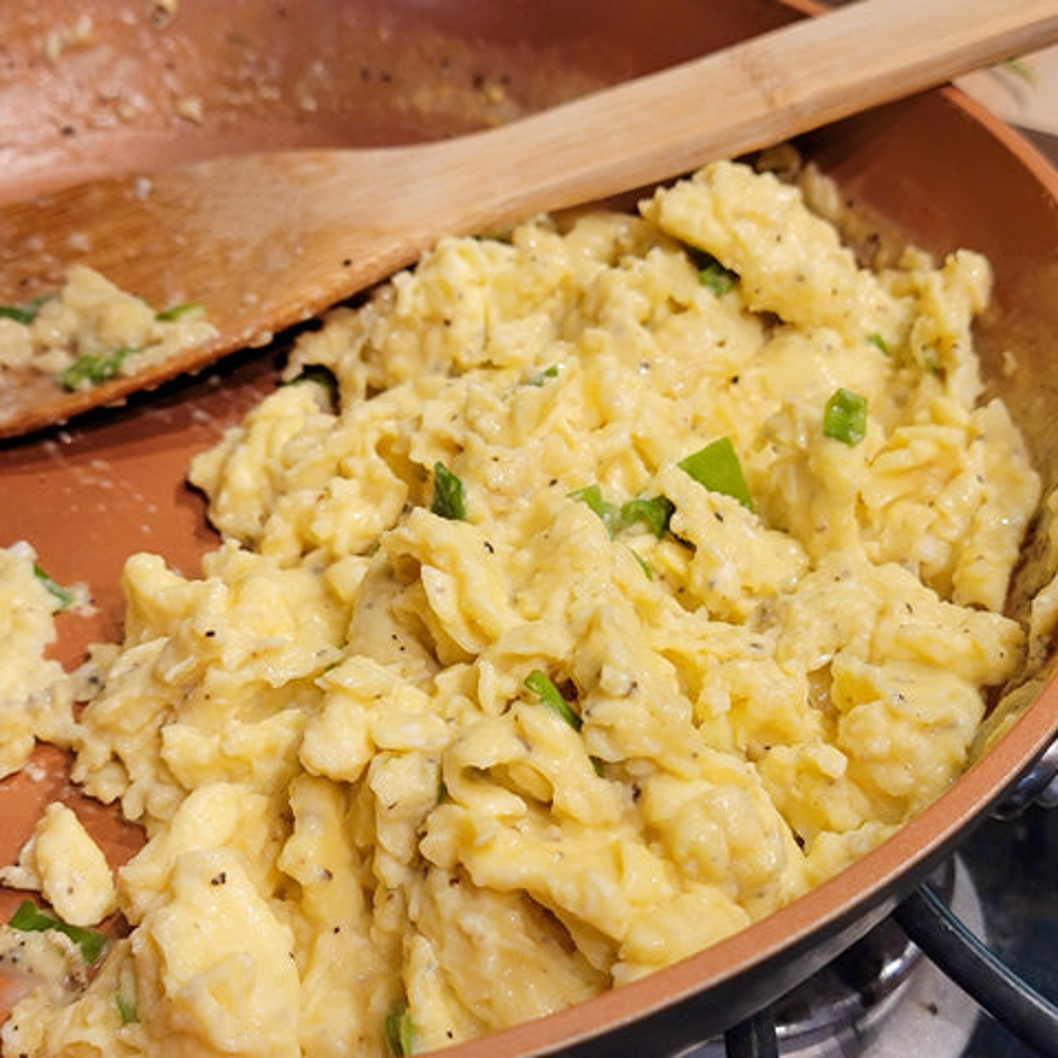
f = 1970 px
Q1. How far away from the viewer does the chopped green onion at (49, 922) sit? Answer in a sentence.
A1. The chopped green onion at (49, 922) sits about 29.5 centimeters away.

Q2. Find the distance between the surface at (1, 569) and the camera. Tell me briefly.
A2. 33.8 centimeters.

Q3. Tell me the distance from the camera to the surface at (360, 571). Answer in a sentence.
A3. That's 31.8 centimeters.

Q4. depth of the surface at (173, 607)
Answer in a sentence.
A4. It's roughly 31.8 centimeters from the lens.

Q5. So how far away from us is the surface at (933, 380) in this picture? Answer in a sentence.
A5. The camera is 33.7 centimeters from the surface at (933, 380).

